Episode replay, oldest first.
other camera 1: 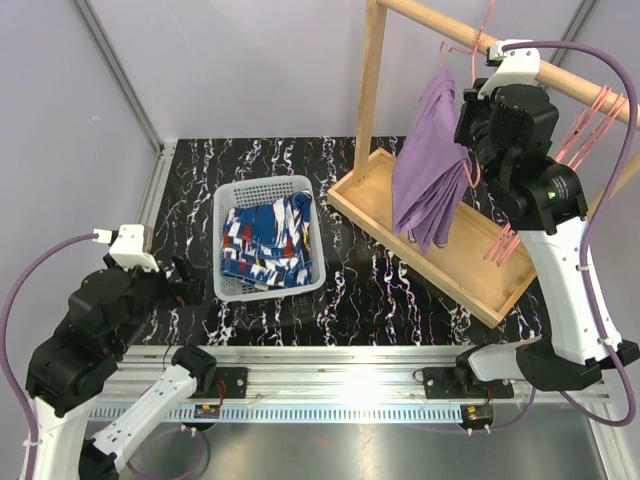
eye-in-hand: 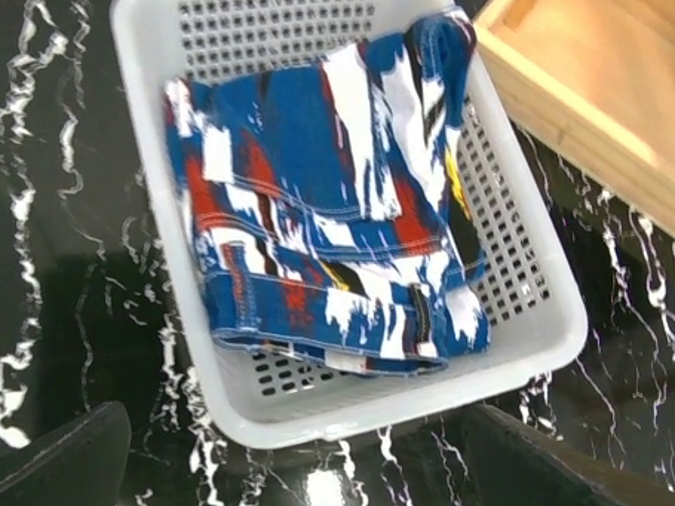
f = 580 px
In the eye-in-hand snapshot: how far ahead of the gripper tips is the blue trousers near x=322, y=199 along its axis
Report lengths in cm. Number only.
28.6
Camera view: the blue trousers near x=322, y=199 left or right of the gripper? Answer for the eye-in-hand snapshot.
right
